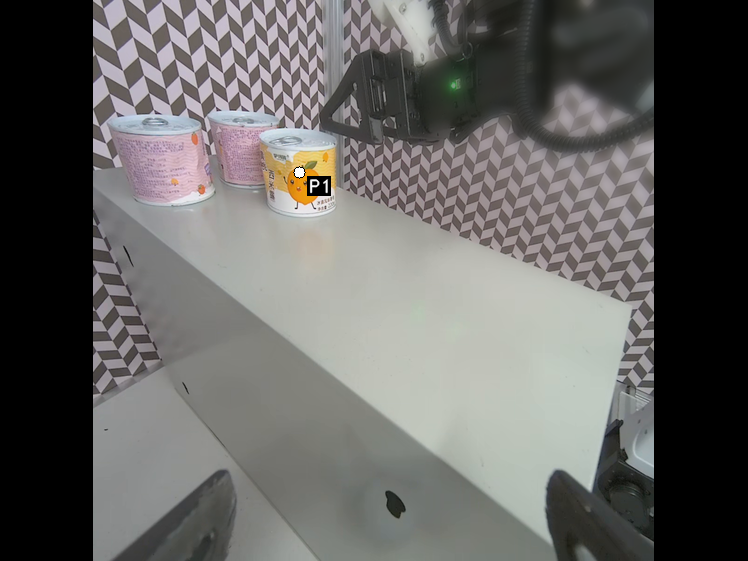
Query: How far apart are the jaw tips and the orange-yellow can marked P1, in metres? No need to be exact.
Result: 0.28 metres
